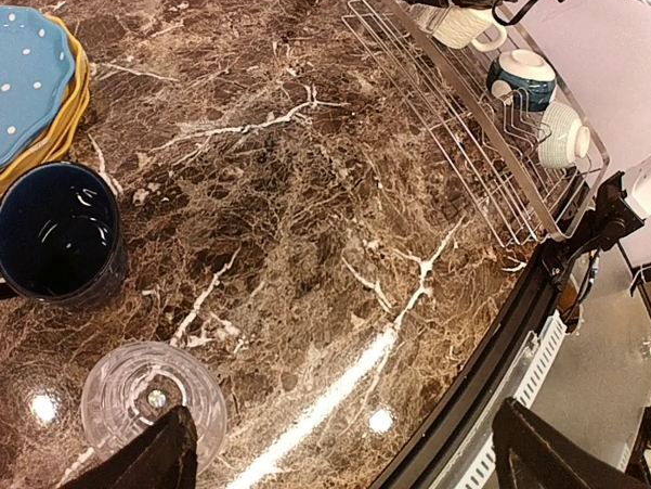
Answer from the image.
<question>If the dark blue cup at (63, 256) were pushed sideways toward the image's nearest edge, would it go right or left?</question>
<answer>left</answer>
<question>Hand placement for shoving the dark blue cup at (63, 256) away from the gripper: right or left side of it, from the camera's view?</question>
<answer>right</answer>
